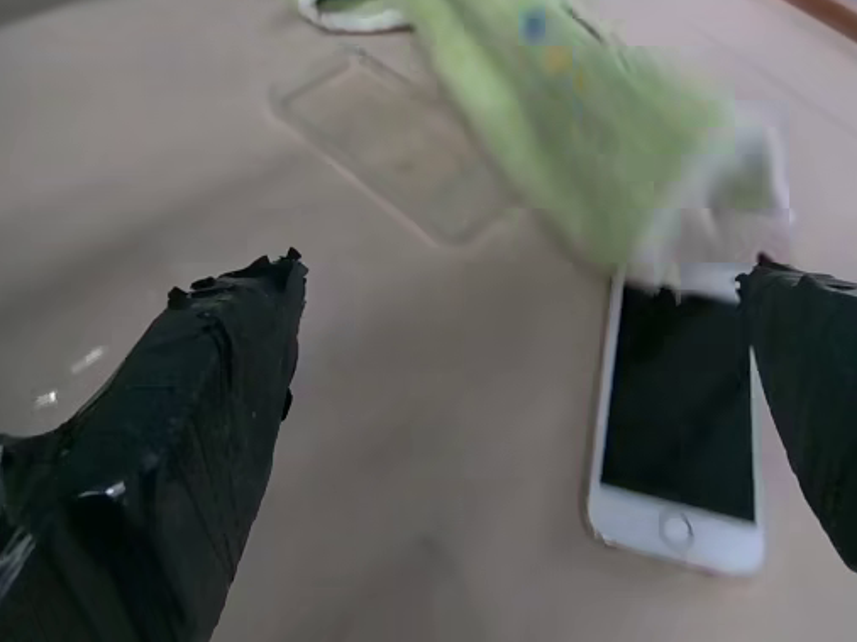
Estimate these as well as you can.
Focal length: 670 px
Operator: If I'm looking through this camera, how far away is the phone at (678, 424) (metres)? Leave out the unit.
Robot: 0.221
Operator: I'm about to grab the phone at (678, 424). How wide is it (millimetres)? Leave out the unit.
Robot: 56
